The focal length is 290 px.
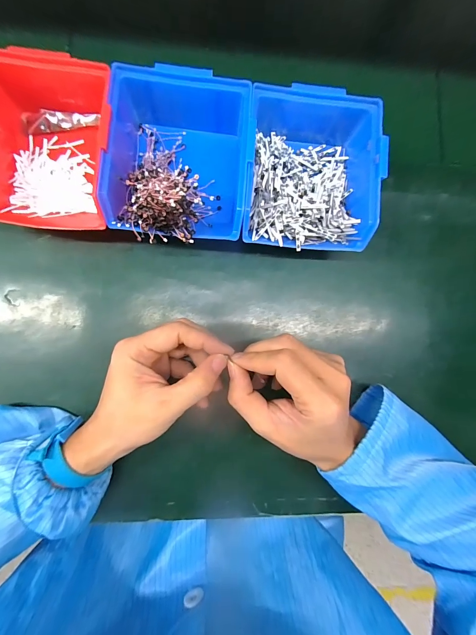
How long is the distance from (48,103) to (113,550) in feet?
1.531

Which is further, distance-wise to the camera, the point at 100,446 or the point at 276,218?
the point at 276,218

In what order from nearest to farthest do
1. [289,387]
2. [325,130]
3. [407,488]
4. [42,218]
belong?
1. [289,387]
2. [407,488]
3. [42,218]
4. [325,130]

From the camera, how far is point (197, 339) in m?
0.233

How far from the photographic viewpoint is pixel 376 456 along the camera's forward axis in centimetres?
24.7

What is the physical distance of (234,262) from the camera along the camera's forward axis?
0.317 m

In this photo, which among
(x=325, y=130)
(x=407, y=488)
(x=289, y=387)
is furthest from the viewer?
(x=325, y=130)

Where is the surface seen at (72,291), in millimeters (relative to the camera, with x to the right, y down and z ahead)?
(-173, -28, 300)

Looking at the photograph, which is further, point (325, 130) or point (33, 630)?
point (325, 130)

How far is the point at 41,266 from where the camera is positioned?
0.297 metres

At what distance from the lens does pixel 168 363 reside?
0.275 meters

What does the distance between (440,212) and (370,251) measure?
0.103 m

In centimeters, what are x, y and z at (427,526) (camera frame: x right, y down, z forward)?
(16.2, 17.8, 24.5)

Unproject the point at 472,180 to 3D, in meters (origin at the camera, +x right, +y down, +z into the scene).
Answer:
(0.279, -0.162, 0.341)

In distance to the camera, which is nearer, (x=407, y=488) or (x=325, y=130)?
(x=407, y=488)

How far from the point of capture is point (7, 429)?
0.839 ft

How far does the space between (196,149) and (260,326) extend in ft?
0.669

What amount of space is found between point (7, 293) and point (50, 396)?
4.42 inches

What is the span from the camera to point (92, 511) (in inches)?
9.50

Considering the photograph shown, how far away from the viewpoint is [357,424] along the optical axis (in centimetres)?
26.7

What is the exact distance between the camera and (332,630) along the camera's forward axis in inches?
9.46

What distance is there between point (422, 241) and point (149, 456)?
0.390 meters

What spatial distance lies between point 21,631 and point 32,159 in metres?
0.404
